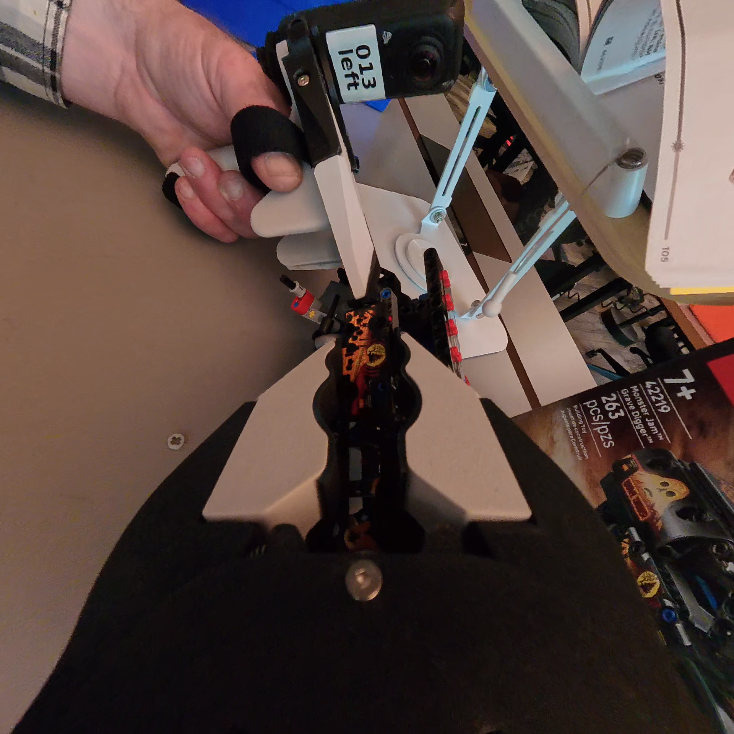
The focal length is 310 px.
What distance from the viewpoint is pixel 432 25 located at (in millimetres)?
168

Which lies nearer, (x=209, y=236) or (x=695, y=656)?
(x=695, y=656)

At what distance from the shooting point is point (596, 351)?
86.32 inches

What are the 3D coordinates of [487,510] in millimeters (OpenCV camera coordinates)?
(25, 30, 64)

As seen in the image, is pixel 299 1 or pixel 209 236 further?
pixel 299 1

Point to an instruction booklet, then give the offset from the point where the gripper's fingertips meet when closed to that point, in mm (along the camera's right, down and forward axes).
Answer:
(691, 139), offset (111, -64, -46)

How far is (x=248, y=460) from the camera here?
7.3 centimetres

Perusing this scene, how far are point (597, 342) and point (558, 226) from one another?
2.823 meters

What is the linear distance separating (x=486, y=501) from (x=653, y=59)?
25.3cm

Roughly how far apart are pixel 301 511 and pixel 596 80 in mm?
258

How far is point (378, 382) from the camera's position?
13.6 cm

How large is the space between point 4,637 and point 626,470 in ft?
0.874

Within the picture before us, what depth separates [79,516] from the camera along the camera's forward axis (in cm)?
13.1

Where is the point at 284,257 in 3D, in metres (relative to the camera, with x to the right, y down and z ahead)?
(-0.051, -0.067, 0.189)

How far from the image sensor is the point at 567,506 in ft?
0.212

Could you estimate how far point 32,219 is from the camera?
0.172m

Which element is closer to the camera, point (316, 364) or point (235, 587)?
point (235, 587)

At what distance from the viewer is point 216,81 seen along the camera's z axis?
15.5 cm
